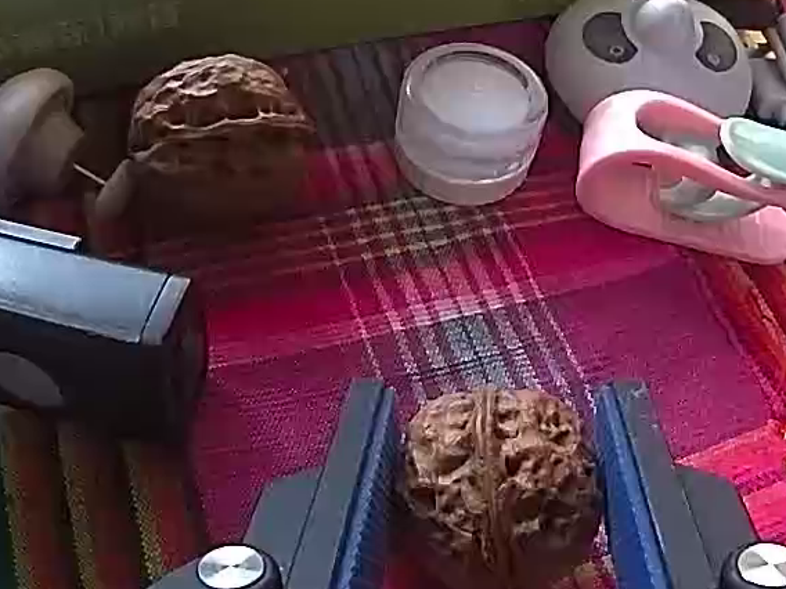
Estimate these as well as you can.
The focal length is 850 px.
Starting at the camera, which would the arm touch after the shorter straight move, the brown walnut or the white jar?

the brown walnut

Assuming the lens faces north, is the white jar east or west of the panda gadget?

west

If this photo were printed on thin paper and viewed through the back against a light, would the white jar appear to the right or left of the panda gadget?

right

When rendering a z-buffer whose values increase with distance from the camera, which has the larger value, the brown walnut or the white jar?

the white jar

